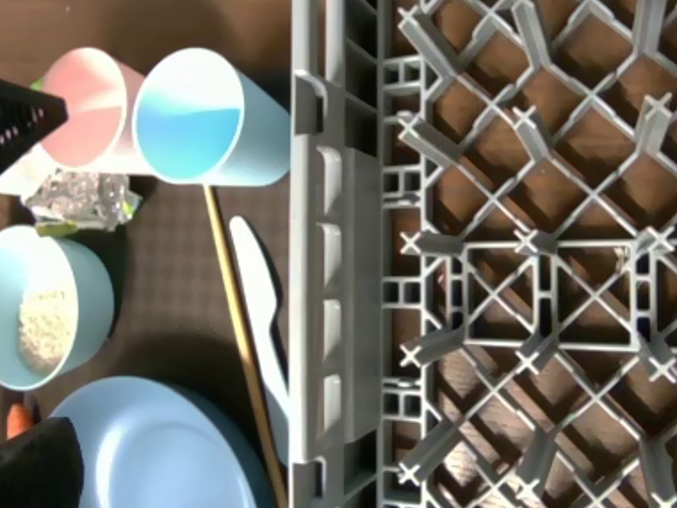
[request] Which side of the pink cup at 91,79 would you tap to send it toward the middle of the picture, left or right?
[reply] left
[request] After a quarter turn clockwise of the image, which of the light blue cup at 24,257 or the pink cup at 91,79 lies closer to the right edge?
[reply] the pink cup
